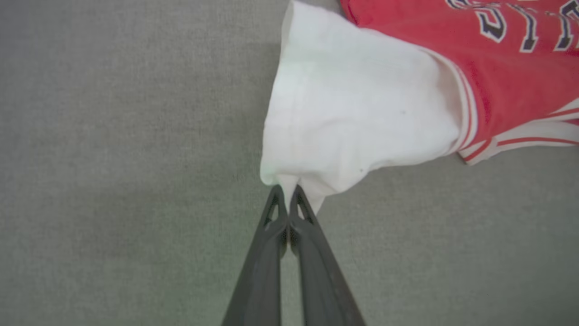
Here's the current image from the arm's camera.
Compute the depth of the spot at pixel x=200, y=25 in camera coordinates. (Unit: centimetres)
Around 18.4 centimetres.
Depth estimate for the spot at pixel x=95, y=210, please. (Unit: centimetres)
Close to 14.7 centimetres.
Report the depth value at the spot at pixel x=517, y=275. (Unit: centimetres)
Its depth is about 16.9 centimetres.
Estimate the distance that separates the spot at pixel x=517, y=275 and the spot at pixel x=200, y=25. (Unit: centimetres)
My estimate is 33.2 centimetres.
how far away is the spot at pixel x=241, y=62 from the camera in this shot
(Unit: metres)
Roughly 0.177 metres.
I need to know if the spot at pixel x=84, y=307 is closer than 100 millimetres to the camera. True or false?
False.
